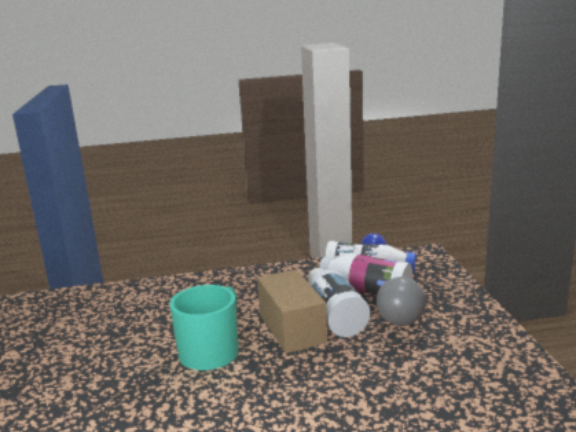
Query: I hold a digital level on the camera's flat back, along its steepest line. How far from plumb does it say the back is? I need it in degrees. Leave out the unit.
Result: 21
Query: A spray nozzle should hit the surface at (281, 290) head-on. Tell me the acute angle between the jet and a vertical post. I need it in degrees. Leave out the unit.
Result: 0
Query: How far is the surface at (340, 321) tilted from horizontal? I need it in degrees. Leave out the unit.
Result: 90
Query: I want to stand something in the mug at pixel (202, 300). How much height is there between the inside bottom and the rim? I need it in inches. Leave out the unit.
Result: 3
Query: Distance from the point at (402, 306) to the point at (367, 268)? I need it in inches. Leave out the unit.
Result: 4
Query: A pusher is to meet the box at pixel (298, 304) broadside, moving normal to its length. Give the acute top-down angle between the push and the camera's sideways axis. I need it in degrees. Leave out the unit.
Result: 19
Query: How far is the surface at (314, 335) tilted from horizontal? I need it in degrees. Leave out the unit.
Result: 90
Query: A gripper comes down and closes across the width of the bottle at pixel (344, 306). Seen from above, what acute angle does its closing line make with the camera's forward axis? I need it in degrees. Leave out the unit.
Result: 73
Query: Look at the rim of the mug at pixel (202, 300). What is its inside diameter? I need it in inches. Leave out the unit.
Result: 3
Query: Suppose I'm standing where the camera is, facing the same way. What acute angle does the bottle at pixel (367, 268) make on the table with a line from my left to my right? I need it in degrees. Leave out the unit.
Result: 29
